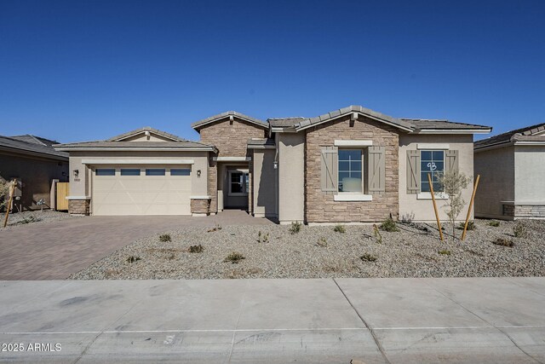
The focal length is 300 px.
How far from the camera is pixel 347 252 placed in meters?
7.66

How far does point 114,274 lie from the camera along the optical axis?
20.0ft

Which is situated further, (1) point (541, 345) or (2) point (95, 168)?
(2) point (95, 168)

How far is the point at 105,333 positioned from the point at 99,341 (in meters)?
0.12

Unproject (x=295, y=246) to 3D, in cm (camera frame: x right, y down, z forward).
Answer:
(62, 179, 830)

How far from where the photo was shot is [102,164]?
15781 millimetres

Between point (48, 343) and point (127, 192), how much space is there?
43.9 ft

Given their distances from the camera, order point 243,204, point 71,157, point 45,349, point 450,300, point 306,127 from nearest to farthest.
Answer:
point 45,349 < point 450,300 < point 306,127 < point 71,157 < point 243,204

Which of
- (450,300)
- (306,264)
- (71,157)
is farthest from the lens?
(71,157)

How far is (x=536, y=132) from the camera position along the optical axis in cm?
1289

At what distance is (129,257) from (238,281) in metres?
3.14

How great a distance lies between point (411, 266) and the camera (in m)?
6.58

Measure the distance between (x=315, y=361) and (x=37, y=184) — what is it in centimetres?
2054

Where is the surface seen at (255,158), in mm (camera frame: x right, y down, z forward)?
(-861, -1193, 15562)

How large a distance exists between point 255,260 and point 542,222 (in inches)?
499

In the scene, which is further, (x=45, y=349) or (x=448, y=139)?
(x=448, y=139)

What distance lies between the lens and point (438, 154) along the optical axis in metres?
12.1

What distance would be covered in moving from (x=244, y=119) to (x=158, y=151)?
569cm

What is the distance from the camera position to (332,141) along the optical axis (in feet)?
37.4

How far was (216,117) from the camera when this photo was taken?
18.6 meters

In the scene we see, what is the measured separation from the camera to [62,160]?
19859mm

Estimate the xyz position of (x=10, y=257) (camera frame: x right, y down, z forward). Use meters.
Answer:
(-6.46, 1.87, 7.41)

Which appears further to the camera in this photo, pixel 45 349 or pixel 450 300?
pixel 450 300
